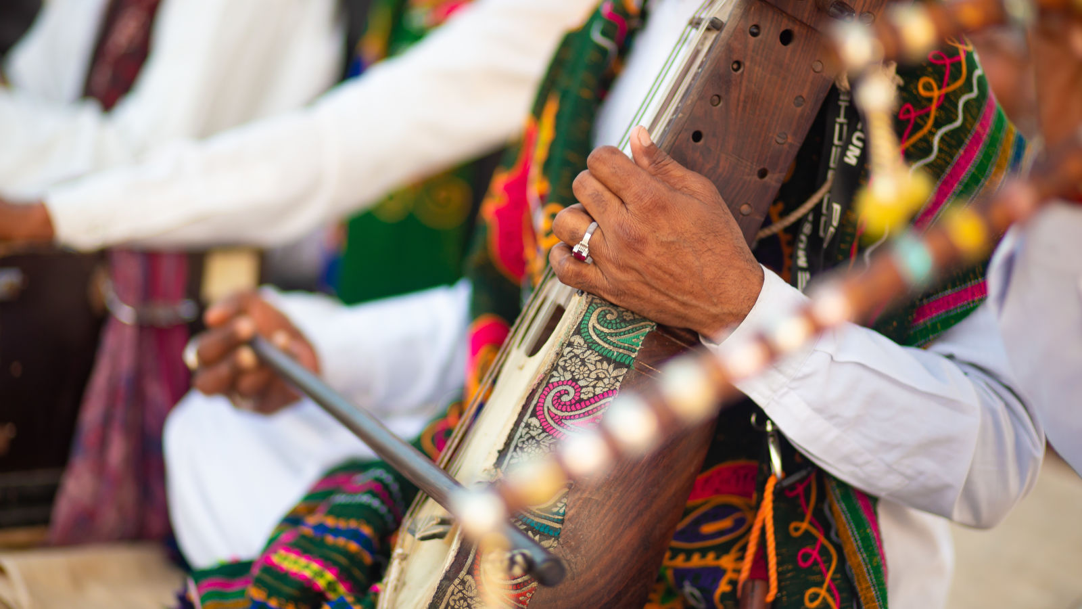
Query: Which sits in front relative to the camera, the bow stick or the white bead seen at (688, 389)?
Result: the white bead
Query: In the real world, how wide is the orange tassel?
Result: 1.7 cm
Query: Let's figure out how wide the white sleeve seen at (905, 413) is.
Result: 12.9 cm
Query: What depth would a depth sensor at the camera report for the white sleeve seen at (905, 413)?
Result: 59.7 cm
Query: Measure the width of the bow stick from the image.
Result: 1.6 cm
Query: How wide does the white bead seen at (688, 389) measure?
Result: 1.9 cm
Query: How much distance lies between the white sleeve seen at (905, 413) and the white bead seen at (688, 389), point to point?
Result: 25.9 cm
